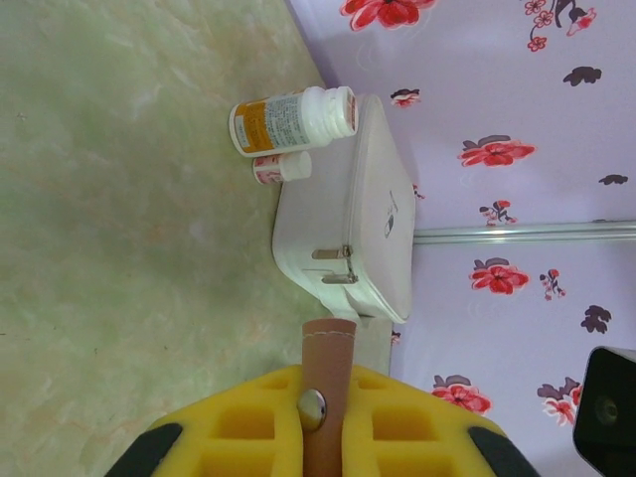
What depth does the camera see pixel (124, 163) at, in cm? A rough figure will do.
25

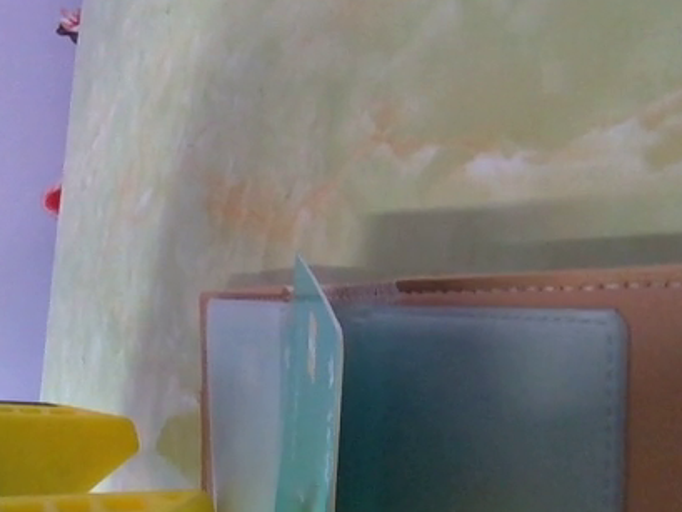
What depth does the camera see pixel (165, 279) at, in cm? A rough figure will do.
27

